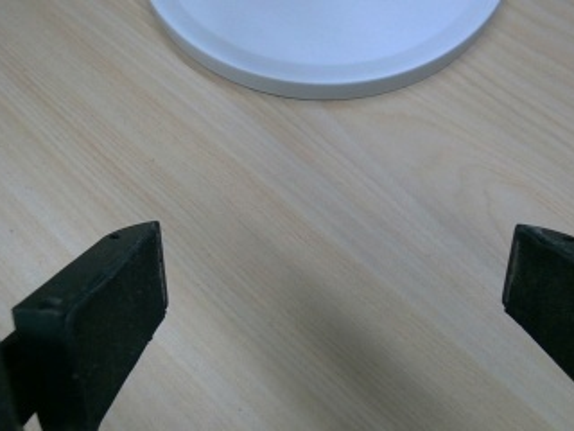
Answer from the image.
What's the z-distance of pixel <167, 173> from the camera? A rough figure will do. About 0.18 metres.
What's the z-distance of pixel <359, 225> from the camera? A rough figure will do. About 0.17 metres.
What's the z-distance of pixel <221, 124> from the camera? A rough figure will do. About 0.19 metres.
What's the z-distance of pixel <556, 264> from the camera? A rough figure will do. About 0.08 metres.
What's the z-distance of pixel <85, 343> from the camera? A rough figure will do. About 0.06 metres.
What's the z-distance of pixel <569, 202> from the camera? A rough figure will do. About 0.17 metres.
